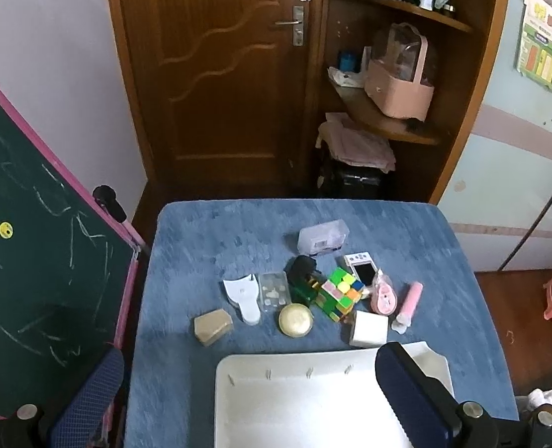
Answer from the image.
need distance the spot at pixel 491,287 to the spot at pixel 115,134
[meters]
Between the spot at pixel 491,287 and the spot at pixel 115,134, the distance is 2.008 m.
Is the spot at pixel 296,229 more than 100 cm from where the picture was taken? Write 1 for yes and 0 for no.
0
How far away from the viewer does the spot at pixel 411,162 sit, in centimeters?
The spot at pixel 411,162 is at a depth of 108.0 cm.
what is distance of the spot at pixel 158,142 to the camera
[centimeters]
Measured from the camera, the spot at pixel 158,142 is 147.0 cm away.
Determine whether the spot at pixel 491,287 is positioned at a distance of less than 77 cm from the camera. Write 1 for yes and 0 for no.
0
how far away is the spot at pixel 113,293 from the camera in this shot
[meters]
The spot at pixel 113,293 has a depth from the camera of 0.578 m.
